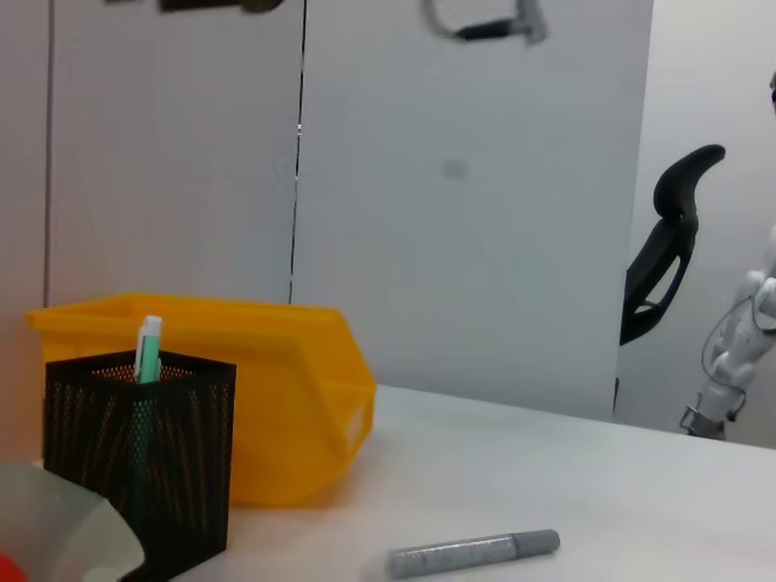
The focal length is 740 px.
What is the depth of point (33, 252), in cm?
54.1
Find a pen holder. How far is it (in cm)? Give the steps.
Pixel: (147, 445)
Opposite edges: (44, 461), (229, 470)
Apparent size = √((229 − 44)² + (470 − 461)²) = 185 px
Actual size ≈ 9.7 cm
Distance = focal length × actual size ÷ apparent size = 740 × 9.7 ÷ 185 = 38.8 cm
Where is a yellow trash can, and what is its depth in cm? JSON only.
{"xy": [306, 382], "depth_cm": 47.3}
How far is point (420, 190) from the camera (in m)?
0.899
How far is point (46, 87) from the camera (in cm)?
53.6
